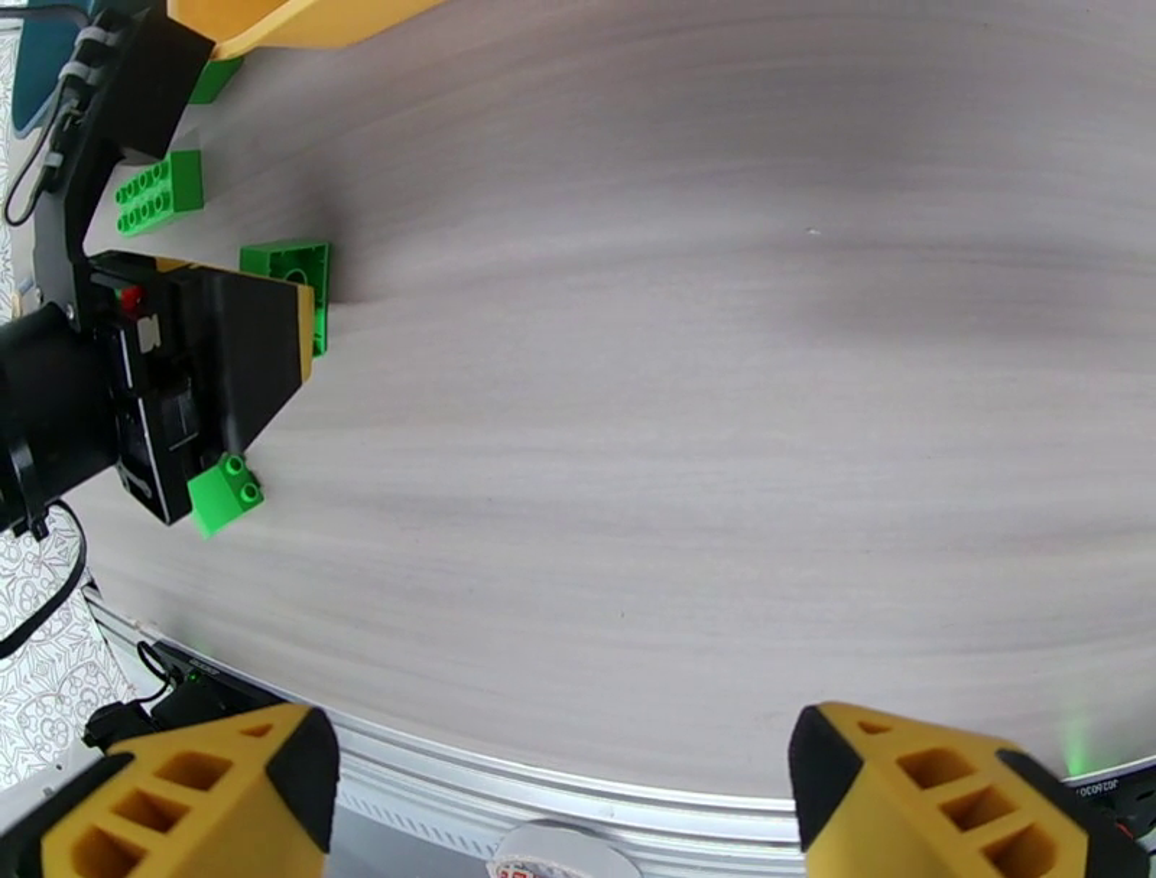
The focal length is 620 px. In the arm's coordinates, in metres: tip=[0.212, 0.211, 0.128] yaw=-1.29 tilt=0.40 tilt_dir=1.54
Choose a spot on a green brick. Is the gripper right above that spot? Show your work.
Green brick: at (162, 194)
Going straight down, the gripper lands at: (719, 476)
Offset right in the picture ≈ -0.246 m
Offset up in the picture ≈ 0.116 m
Picture right, in the arm's axes = (cos(yaw), sin(yaw)) = (cos(-1.29), sin(-1.29)) = (0.277, -0.961)
Picture up, in the arm's axes = (-sin(yaw), cos(yaw)) = (0.961, 0.277)
Move = offset right * picture right + offset up * picture up = -0.246 * (0.277, -0.961) + 0.116 * (0.961, 0.277) = (0.043, 0.269) m
New position = tip + move = (0.212, 0.211) + (0.043, 0.269) = (0.255, 0.480) m
Length of the move = sqrt(0.043^2 + 0.269^2) = 0.272 m
Lined up (within 0.02 m)? 0.272 >= 0.02, so no
